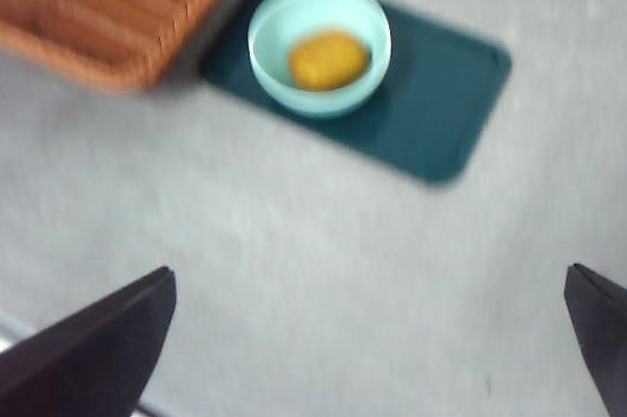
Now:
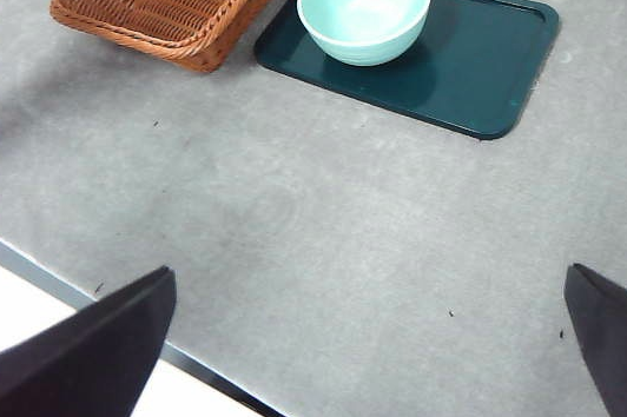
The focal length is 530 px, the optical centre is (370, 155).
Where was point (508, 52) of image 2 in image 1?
[461, 92]
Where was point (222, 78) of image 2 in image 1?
[162, 94]
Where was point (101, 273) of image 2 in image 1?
[41, 311]
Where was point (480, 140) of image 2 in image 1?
[428, 185]
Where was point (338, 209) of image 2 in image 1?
[288, 254]
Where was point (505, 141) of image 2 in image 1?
[451, 188]
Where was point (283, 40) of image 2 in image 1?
[231, 56]
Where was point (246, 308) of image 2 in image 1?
[195, 357]
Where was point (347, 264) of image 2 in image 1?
[295, 314]
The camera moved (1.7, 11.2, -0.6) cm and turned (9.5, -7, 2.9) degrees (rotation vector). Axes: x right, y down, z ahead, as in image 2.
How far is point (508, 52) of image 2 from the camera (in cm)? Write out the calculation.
Same point in image 1: (461, 92)
Lens distortion: small
Without the rotation = (461, 92) rotated by (-9.5, 7, -2.9) degrees = (528, 173)
Disparity in y = 173 - 52 = 121 px
Pixels from centre = 173 - 155 = 18 px
Depth = (focal length * move down - pixels from centre * move ahead) / disparity = (530 * 11.2 - 18 * (-0.6)) / 121 = (5936 - (-10.8)) / 121 = 5946.8 / 121 = 49.1 cm
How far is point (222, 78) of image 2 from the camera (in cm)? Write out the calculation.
Same point in image 1: (162, 94)
Lens distortion: small
Without the rotation = (162, 94) rotated by (-9.5, 7, -2.9) degrees = (234, 191)
Disparity in y = 191 - 78 = 113 px
Pixels from centre = 191 - 155 = 36 px
Depth = (focal length * move down - pixels from centre * move ahead) / disparity = (530 * 11.2 - 36 * (-0.6)) / 113 = (5936 - (-21.6)) / 113 = 5957.6 / 113 = 52.7 cm
